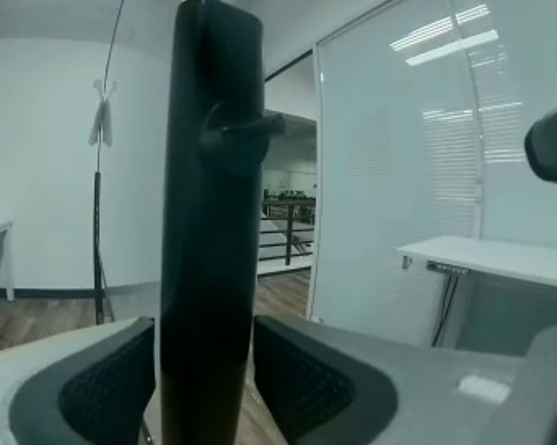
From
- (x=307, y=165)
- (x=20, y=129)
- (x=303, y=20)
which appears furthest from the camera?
(x=307, y=165)

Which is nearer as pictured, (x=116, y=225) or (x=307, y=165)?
(x=116, y=225)

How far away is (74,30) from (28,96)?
2.757 feet

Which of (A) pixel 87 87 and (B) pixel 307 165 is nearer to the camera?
(A) pixel 87 87

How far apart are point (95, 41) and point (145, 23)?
57.8 cm

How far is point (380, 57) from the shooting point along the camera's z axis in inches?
60.16

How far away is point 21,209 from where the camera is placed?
4.563 ft

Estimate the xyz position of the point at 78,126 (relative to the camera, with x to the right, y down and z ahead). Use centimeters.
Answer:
(-174.2, -86.7, 160.9)

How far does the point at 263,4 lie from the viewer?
237.8 centimetres

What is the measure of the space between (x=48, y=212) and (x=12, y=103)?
1111 millimetres

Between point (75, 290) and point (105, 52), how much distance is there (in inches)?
93.83

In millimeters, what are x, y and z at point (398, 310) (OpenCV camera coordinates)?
(782, 559, 1573)

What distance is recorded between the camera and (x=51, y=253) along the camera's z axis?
1597 mm

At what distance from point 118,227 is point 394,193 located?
7.349 feet

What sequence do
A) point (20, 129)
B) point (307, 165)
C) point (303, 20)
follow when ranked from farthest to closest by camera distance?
point (307, 165) > point (303, 20) > point (20, 129)

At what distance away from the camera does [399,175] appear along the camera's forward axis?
1.554m

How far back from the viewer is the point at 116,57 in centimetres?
169.4

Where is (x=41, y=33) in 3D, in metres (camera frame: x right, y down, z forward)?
(-2.126, -1.839, 1.211)

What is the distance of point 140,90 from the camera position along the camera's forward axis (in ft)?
6.231

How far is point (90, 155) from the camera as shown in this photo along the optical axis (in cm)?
171.2

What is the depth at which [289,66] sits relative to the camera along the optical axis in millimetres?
2275

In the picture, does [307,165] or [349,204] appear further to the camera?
[307,165]

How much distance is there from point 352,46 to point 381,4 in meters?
0.381
